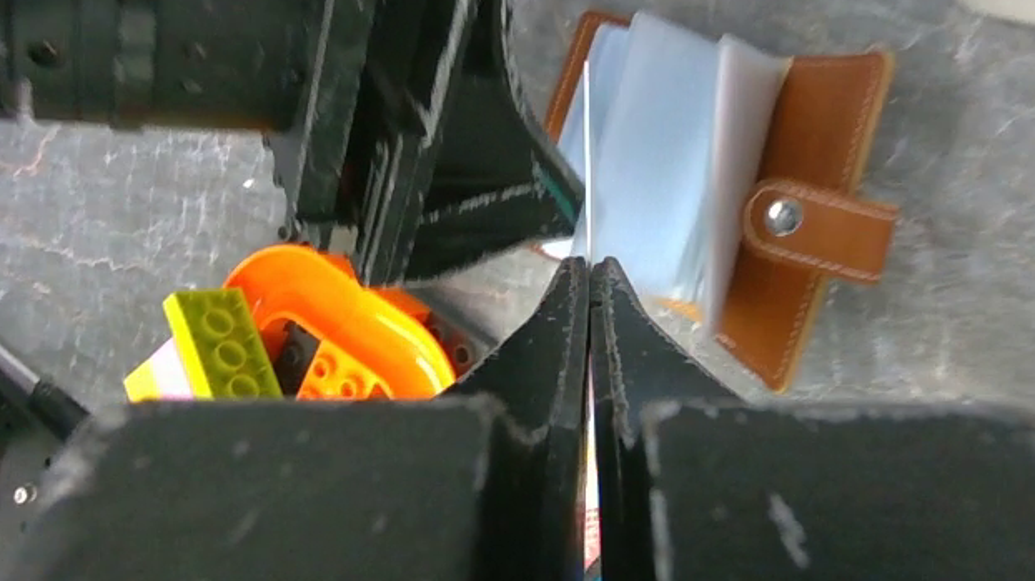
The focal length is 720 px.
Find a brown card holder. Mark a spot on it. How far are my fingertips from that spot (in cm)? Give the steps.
Where the fingertips would meet: at (591, 272), depth ≈ 15.0 cm
Brown card holder: at (816, 233), depth ≈ 22.5 cm
Forward = object depth − fingertip depth = 22.5 − 15.0 = 7.5 cm
Right of the fingertips ≈ 7.0 cm
Down from the fingertips ≈ -0.3 cm
Total distance = √(forward² + right² + down²) = √(7.5² + 7.0² + (-0.3)²) = 10.3 cm
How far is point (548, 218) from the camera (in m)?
0.23
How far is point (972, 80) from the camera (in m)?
0.25
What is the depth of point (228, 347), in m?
0.30
